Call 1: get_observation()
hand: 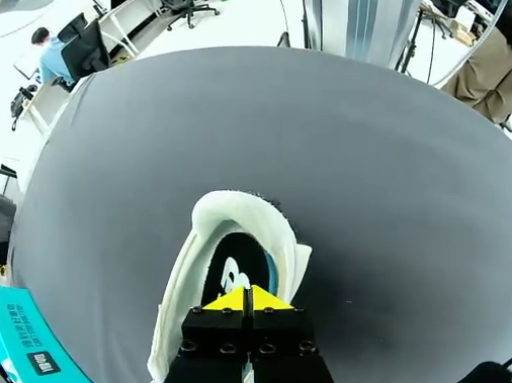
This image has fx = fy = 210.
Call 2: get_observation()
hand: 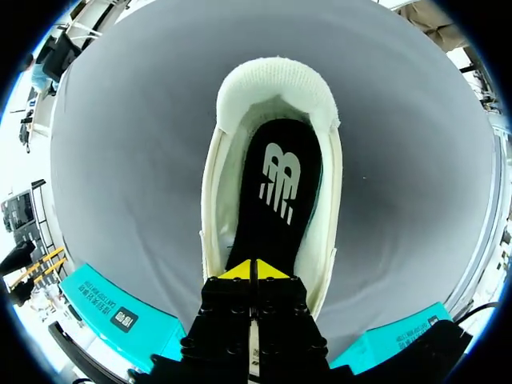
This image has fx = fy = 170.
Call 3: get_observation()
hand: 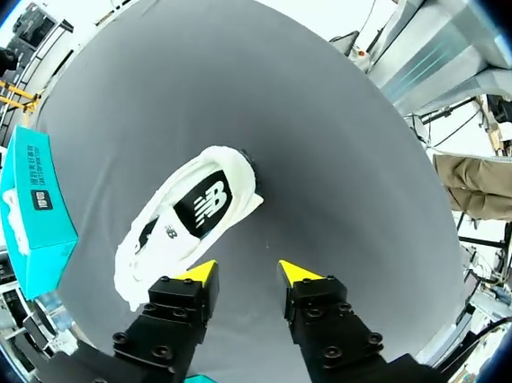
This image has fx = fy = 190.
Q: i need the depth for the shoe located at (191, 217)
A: 0.220 metres
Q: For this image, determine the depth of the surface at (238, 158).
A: 0.174 metres
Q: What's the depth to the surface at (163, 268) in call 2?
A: 0.217 metres
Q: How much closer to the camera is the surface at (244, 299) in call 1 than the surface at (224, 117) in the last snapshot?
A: 0.174 metres
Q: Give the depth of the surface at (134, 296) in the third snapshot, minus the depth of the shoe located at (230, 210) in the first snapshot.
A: 0.068 metres
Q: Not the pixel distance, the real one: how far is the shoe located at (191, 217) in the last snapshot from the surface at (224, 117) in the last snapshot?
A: 0.155 metres
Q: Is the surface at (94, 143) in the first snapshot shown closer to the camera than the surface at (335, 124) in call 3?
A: no
